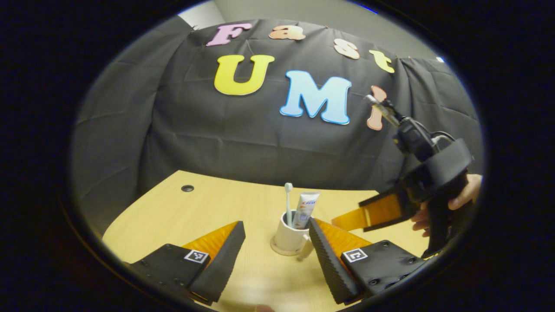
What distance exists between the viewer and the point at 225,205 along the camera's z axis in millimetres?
483

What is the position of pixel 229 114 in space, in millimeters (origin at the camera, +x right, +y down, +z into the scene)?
(-269, -281, 710)

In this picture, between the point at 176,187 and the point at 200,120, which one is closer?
the point at 176,187

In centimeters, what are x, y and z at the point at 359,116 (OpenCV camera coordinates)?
(52.7, -30.5, 73.9)

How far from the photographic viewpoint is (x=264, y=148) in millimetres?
777

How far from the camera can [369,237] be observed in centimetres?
35.4

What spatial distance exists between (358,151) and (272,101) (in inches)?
25.26

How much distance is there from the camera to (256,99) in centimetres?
69.9

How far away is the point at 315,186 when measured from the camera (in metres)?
0.856

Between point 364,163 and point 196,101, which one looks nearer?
point 196,101

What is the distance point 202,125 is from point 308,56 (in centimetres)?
81.5

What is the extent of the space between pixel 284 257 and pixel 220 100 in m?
0.863

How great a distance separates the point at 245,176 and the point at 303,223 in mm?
565

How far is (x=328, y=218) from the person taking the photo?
497 mm

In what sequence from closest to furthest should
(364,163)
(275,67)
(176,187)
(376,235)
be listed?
(376,235) < (176,187) < (275,67) < (364,163)

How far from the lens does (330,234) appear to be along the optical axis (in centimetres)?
10.2

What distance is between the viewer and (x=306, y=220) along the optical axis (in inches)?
12.26
